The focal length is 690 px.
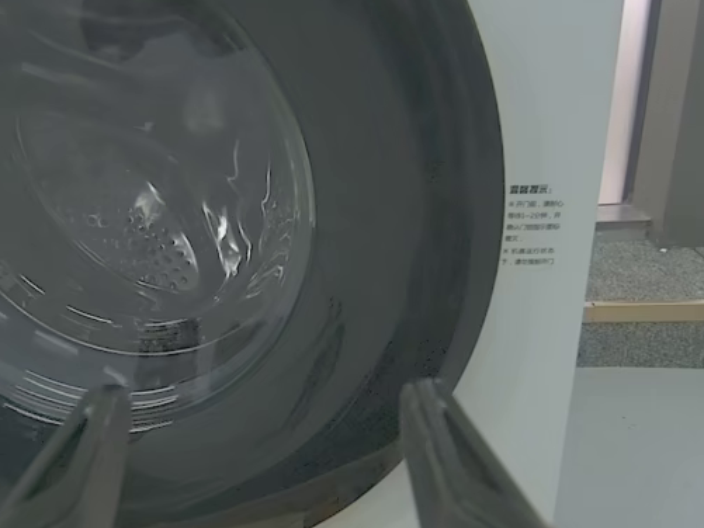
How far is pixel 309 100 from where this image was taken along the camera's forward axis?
1.204ft

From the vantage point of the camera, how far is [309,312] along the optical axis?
412 mm

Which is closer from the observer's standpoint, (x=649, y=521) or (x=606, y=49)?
(x=606, y=49)

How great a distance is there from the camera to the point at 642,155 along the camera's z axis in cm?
140.0

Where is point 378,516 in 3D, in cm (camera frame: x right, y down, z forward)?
(1.8, 17.8, 49.0)

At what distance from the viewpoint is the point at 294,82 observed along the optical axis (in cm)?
36.5

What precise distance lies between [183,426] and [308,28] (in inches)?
10.09

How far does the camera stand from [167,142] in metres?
0.424

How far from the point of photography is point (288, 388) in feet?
1.377

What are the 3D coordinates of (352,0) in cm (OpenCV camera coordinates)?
(-0.1, -12.3, 33.6)

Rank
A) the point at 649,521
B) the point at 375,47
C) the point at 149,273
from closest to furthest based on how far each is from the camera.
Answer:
1. the point at 375,47
2. the point at 149,273
3. the point at 649,521

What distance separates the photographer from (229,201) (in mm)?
434

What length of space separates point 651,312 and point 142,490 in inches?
36.58

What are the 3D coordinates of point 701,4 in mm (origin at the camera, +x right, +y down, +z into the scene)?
(556, -415, 1211)

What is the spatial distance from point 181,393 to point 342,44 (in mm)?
251

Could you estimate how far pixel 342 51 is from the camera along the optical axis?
1.142 ft

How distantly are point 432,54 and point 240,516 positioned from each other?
297 millimetres

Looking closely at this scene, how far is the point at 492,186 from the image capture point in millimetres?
358

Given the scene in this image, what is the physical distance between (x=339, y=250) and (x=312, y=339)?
0.057 m

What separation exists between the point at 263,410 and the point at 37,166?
217 mm

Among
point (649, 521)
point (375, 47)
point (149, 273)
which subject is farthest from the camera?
point (649, 521)

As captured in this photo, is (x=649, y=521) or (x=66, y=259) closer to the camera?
(x=66, y=259)
